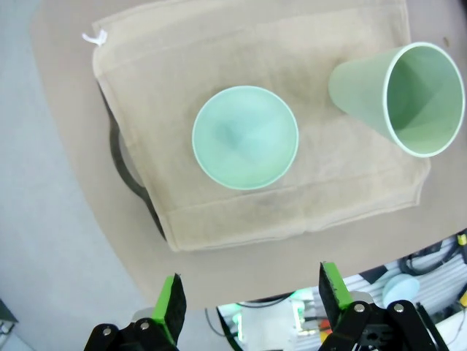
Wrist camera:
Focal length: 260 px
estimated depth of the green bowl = 30.9 cm
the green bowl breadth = 12.4 cm
